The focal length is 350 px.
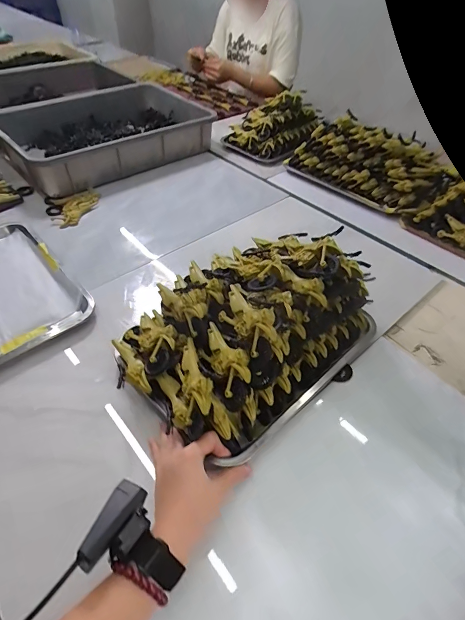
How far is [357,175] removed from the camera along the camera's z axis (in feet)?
2.744

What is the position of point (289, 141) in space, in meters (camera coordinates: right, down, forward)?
(0.166, -0.487, 1.023)

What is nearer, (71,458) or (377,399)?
(71,458)

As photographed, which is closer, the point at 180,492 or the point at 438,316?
the point at 180,492

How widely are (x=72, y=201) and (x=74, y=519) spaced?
2.033ft

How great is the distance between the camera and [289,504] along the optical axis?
0.428m

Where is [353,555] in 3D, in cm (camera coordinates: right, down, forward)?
(13.5, 27.4, 39.4)

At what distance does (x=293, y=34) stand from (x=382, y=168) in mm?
824

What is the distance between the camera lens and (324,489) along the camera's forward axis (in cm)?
43.2

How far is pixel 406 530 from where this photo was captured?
395 millimetres

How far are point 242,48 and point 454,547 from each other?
1.676 metres

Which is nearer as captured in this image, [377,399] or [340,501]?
[340,501]

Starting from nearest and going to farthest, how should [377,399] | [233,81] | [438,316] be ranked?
[377,399] < [438,316] < [233,81]

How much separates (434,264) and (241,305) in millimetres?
517

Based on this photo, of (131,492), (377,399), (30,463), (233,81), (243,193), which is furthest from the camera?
(233,81)

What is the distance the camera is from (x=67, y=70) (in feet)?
3.871

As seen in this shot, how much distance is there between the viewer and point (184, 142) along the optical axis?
94.3cm

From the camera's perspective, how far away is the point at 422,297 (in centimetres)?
63.4

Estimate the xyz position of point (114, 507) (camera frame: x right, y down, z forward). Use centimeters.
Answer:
(-10.6, 17.7, 31.6)

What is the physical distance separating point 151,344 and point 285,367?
0.589 feet

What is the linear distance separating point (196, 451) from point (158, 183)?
2.266 feet

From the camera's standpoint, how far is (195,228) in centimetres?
79.3

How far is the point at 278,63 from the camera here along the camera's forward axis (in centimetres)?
133.2
